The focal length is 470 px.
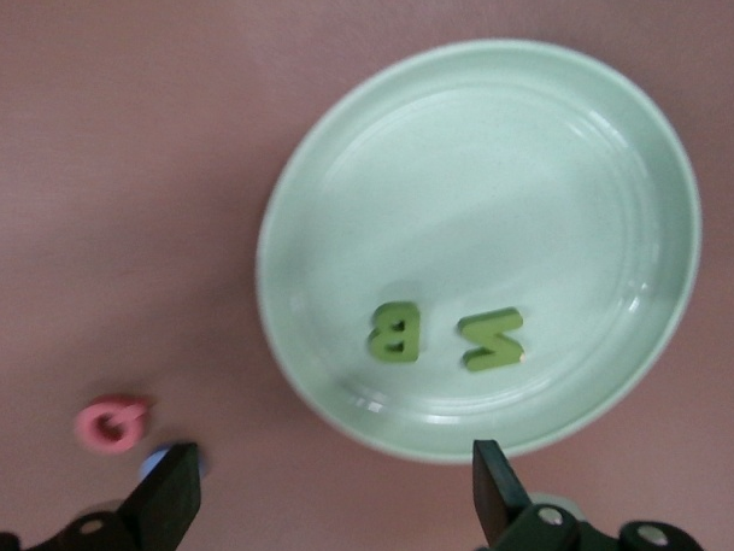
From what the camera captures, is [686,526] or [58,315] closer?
[58,315]

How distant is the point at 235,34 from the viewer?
0.20 m

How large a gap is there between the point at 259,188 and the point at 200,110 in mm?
42

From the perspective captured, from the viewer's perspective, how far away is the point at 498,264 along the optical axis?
0.23m

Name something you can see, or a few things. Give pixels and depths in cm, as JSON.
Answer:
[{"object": "green plate", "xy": [341, 205], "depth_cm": 21.8}, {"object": "pink letter", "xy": [112, 425], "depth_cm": 25.8}]

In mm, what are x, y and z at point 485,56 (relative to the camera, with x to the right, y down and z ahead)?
(46, -85, 181)

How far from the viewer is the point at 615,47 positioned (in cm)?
20.5

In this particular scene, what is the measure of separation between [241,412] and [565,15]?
0.25 m

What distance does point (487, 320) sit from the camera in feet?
0.78

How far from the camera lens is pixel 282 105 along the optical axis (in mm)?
207

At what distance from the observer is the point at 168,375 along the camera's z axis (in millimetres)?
251

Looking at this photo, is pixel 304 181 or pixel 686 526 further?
pixel 686 526

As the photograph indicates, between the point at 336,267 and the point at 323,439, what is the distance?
0.355 feet

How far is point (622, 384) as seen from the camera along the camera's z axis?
9.20 inches

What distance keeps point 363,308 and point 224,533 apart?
180mm

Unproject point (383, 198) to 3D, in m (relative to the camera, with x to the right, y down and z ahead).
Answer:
(0.008, -0.036, 0.218)

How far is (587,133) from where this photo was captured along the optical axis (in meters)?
0.21
